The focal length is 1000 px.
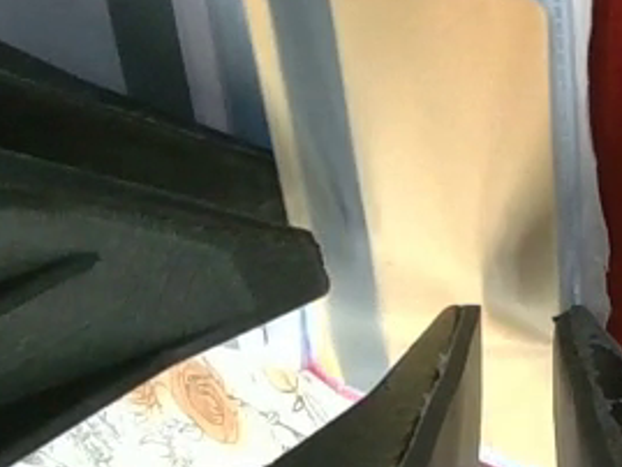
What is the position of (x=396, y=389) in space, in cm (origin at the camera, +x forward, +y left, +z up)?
(10.8, -0.9, -1.7)

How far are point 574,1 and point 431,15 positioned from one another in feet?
0.07

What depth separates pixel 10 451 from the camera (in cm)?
16.7

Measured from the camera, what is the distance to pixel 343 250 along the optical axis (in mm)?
174

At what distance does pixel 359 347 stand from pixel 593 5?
0.281 feet

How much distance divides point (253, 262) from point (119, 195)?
0.02m

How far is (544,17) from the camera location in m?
0.12

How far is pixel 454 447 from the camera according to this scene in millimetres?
116

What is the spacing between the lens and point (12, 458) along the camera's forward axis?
168 mm

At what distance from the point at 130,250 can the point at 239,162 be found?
0.094 ft

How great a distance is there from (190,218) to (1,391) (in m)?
0.04

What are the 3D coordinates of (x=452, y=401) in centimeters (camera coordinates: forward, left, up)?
(11.1, -1.6, -1.9)

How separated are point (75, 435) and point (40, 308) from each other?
0.20 m

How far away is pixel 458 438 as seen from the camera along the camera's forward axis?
120mm

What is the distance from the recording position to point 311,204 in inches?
6.82

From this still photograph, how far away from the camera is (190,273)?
163 millimetres

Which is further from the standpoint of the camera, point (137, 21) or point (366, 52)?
point (137, 21)

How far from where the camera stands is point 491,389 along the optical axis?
166 millimetres

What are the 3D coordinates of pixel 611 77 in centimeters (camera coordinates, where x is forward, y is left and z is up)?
(12.3, -3.8, 2.0)
